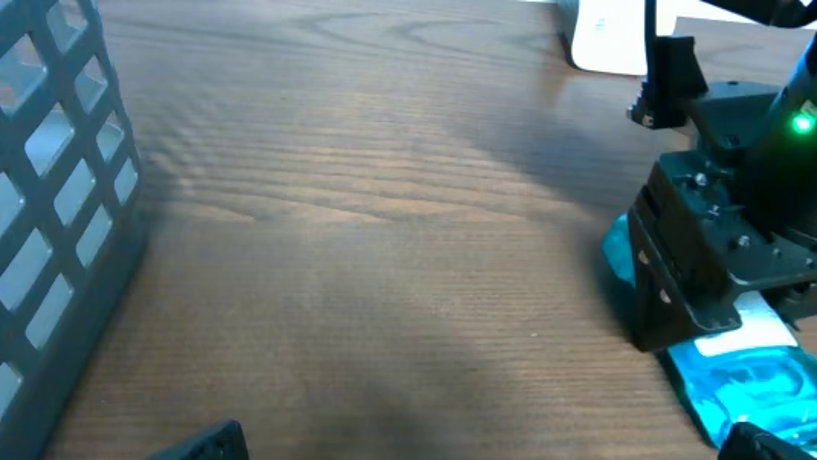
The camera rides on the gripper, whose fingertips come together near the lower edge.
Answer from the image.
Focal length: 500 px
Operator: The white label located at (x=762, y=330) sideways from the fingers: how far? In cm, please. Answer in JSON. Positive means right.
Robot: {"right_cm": 11.9}
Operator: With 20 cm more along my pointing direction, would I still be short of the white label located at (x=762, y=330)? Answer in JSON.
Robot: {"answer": false}
